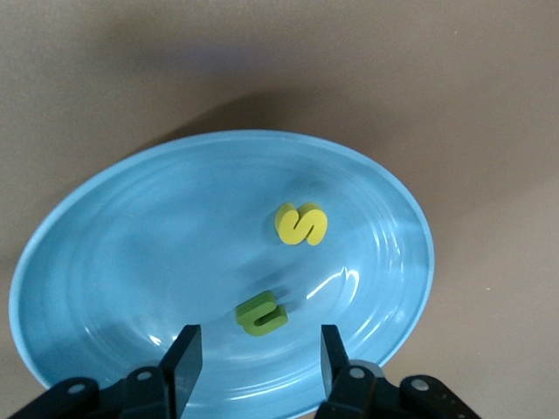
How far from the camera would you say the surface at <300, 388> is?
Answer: 8.7 inches, roughly.
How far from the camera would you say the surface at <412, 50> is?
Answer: 5.6 inches, roughly.
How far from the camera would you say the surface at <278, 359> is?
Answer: 8.5 inches, roughly.
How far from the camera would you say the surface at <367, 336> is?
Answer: 8.2 inches, roughly.
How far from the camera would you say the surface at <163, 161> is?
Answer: 5.0 inches, roughly.
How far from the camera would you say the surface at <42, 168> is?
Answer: 5.2 inches, roughly.
